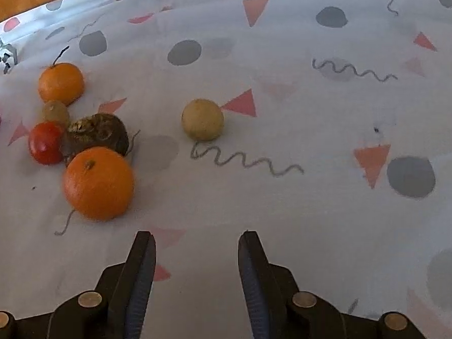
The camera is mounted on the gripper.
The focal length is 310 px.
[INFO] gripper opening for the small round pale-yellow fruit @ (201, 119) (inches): 1.0
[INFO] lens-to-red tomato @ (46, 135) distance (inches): 7.6
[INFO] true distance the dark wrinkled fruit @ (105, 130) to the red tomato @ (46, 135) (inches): 1.8
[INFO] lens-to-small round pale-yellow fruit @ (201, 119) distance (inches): 7.2
